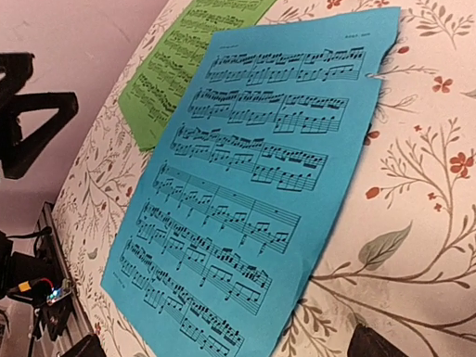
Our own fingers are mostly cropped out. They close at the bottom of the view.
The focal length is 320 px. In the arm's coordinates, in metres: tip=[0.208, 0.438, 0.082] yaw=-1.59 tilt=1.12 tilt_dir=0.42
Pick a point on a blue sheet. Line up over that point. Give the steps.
Blue sheet: pixel (218, 247)
Where the gripper would land: (325, 345)
Gap right in the picture ≈ -0.070 m
Gap up in the picture ≈ 0.071 m
Picture right, in the arm's axes = (cos(yaw), sin(yaw)) = (cos(-1.59), sin(-1.59)) = (-0.019, -1.000)
Picture up, in the arm's axes = (-sin(yaw), cos(yaw)) = (1.000, -0.019)
Move = gap right × picture right + gap up × picture up = -0.070 × (-0.019, -1.000) + 0.071 × (1.000, -0.019) = (0.072, 0.069) m
Target = tip + move = (0.208, 0.438) + (0.072, 0.069) = (0.280, 0.507) m
Length of the move = √(0.072² + 0.069²) = 0.100 m
Lined up before the move (within 0.02 m)? 0.100 ≥ 0.02, so no
